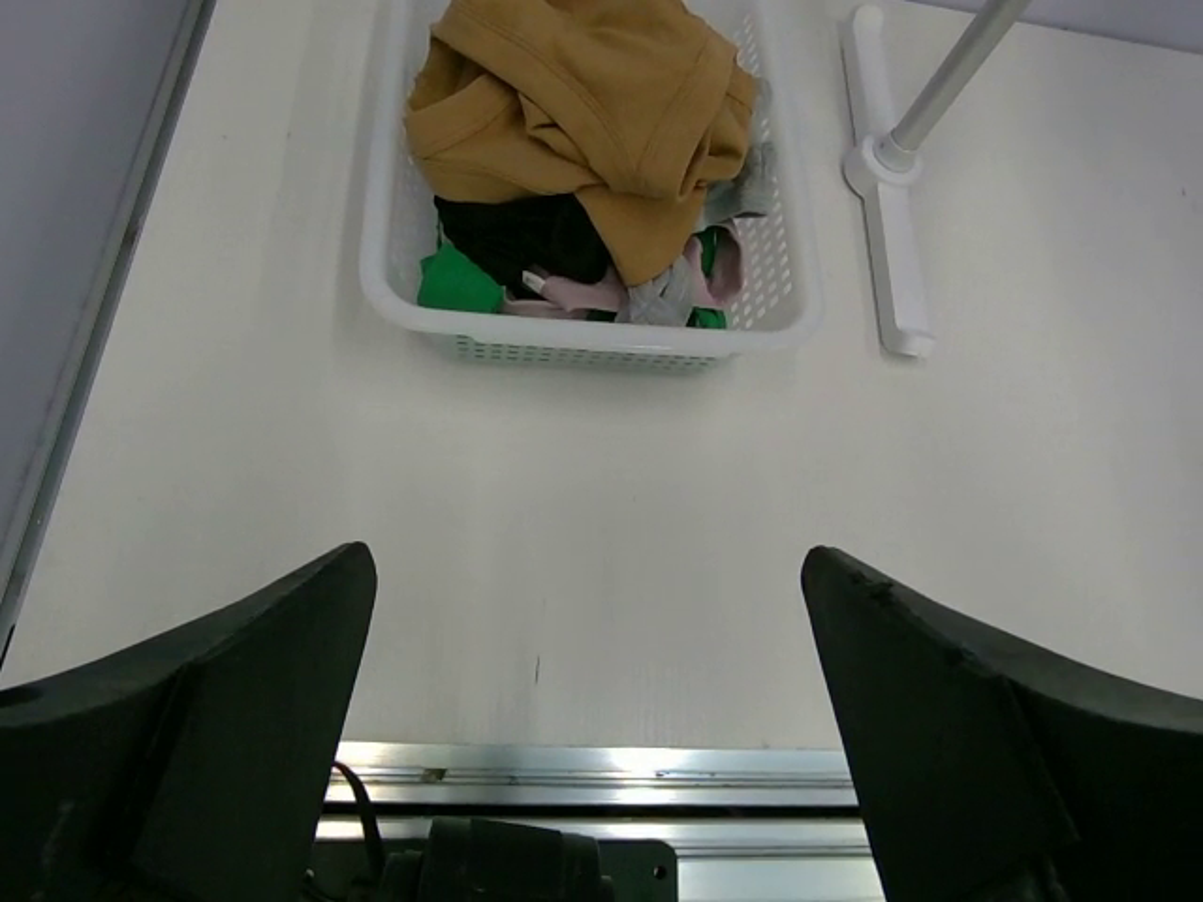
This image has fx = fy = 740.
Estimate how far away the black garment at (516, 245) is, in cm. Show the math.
Physical size ≈ 8.9 cm
Edge pixels: (456, 247), (605, 244)
Size in the image = √((605 − 456)² + (247 − 244)²) = 149 px
Distance from the camera = focal length × physical size ÷ size in the image = 740 × 8.9 ÷ 149 = 44.2 cm
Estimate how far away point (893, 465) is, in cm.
52.1
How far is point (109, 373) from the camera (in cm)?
45.1
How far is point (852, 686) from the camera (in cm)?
12.1
